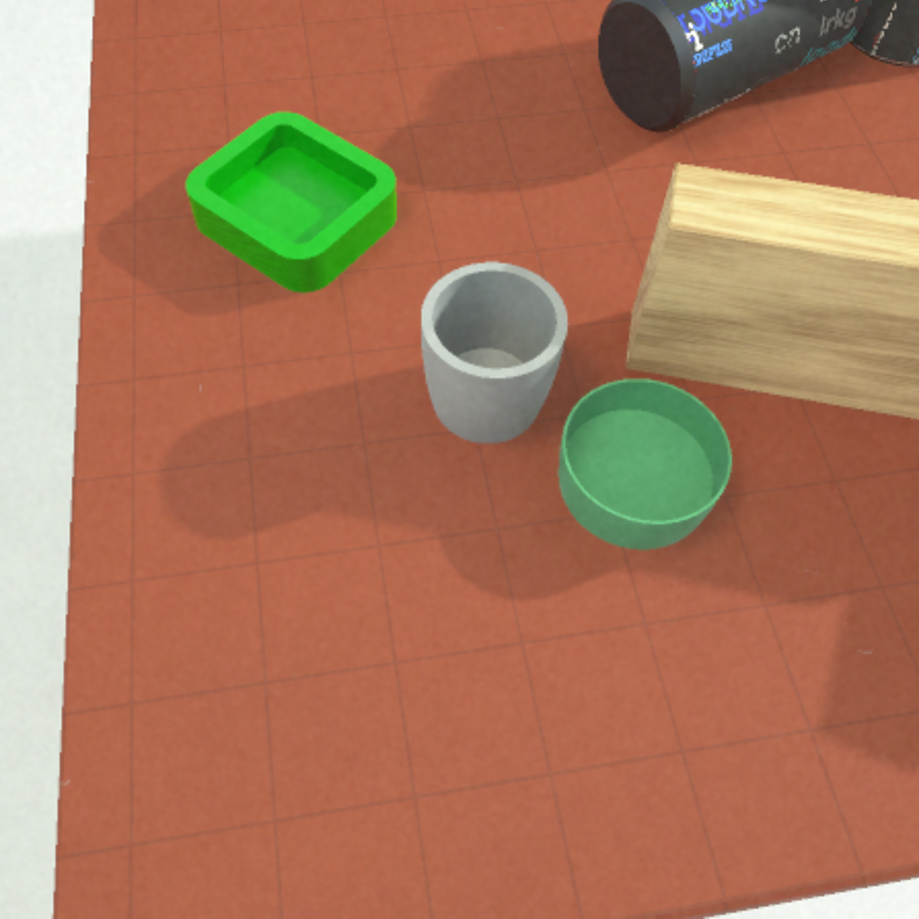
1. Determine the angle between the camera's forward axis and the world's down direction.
Around 30 degrees.
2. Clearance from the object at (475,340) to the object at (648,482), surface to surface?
Around 1.2 centimetres.
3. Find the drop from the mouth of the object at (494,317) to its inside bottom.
Around 4.4 centimetres.
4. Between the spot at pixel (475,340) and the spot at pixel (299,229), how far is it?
Around 10.0 centimetres.
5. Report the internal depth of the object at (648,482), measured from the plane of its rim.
Around 1.8 centimetres.
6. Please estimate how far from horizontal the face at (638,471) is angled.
Around 0 degrees.
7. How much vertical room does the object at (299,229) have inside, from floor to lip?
Around 1.3 centimetres.
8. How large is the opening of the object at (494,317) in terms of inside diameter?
Around 4.5 centimetres.
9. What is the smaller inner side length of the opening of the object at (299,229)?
Around 5.3 centimetres.
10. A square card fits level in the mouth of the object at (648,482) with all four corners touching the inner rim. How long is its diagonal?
Around 5.9 centimetres.
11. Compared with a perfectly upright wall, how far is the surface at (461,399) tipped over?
Around 4 degrees.
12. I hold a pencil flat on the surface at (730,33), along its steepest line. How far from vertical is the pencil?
Around 41 degrees.
